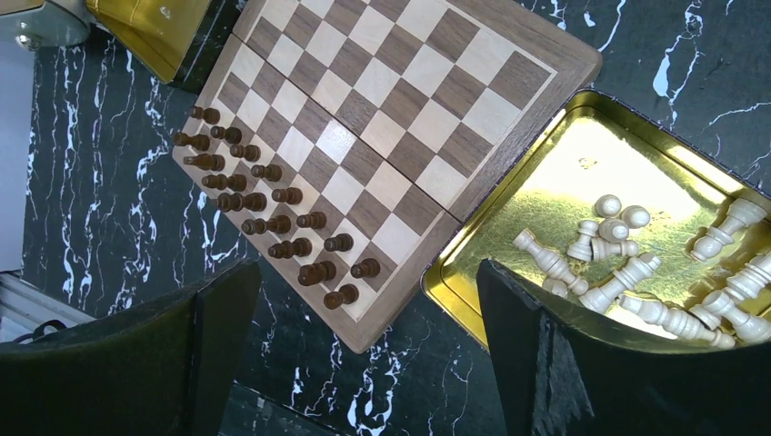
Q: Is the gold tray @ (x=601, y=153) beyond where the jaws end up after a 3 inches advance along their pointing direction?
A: Yes
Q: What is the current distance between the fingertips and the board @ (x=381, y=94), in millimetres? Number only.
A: 203
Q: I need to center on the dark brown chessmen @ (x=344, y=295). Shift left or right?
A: left
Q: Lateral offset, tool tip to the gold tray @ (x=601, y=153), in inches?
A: right by 6.2
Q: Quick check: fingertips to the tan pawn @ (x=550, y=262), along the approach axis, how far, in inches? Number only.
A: 2.7
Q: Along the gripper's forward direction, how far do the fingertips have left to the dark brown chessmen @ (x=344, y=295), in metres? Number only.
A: 0.075
